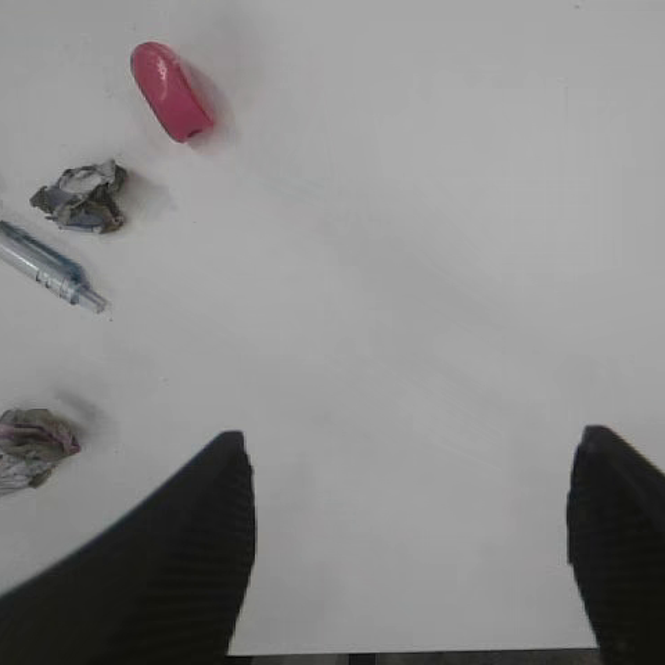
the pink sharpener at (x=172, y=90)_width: 2.0 cm.
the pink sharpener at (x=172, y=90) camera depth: 28.5 cm.
